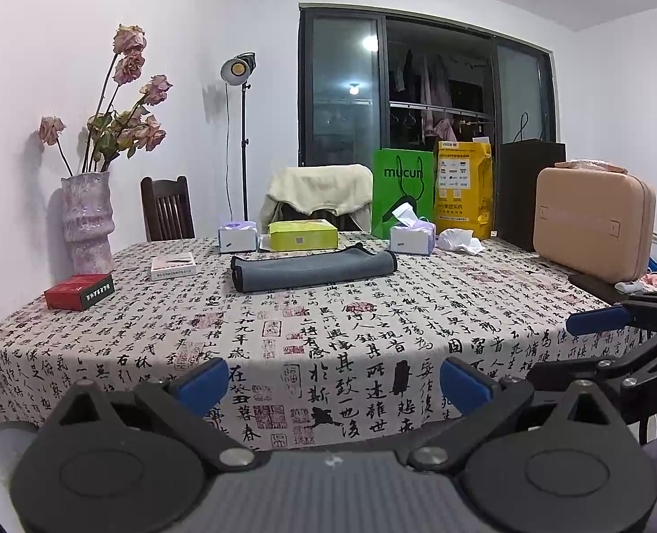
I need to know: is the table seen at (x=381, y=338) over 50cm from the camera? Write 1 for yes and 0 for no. 0
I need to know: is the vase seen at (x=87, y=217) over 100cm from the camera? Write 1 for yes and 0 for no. 0
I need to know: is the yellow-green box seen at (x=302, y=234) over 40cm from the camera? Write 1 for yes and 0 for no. 1
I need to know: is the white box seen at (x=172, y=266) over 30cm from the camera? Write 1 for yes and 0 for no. 1
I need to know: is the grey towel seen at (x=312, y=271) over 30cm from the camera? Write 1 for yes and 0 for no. 1
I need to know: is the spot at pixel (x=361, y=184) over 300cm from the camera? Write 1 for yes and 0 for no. 0
